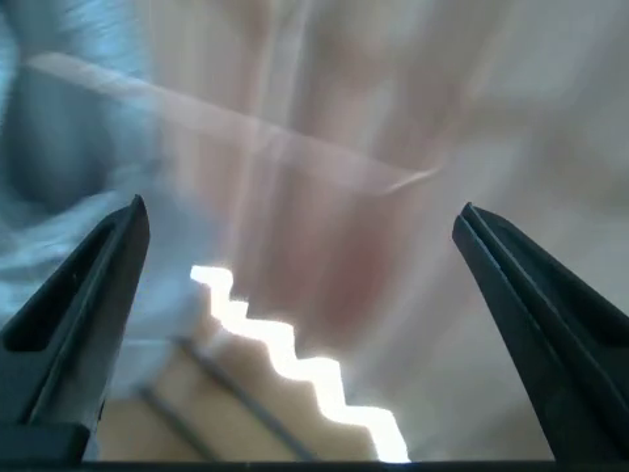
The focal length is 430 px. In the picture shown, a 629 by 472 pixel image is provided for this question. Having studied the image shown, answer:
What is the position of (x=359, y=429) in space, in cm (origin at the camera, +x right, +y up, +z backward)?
(10.9, -46.6, -103.7)

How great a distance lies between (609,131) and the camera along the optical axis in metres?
0.508

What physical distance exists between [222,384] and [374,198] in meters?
0.611

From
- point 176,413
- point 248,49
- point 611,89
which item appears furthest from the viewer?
point 176,413

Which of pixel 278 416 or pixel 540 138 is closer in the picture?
pixel 540 138

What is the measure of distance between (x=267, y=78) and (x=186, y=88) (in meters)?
0.207

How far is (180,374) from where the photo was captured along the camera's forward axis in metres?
1.022

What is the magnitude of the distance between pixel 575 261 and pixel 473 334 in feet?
0.759

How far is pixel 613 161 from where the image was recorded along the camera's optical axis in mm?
524

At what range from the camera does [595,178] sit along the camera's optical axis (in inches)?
21.40

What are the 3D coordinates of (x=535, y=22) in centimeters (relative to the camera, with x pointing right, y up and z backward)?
(23.9, 23.2, -48.4)

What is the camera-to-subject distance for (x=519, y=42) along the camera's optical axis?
19.80 inches

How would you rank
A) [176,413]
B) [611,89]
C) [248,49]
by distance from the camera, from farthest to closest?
[176,413], [248,49], [611,89]

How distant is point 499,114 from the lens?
0.559m

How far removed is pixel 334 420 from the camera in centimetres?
103.7

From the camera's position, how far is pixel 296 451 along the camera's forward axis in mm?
979

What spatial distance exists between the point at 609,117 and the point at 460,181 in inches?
7.41

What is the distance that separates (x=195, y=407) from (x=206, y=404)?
0.082ft

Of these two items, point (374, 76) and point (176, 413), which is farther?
point (176, 413)

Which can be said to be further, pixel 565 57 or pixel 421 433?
pixel 421 433

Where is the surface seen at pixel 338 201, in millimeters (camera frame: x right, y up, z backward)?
(44, 63, -782)

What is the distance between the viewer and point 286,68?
689mm

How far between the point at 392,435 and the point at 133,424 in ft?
2.020
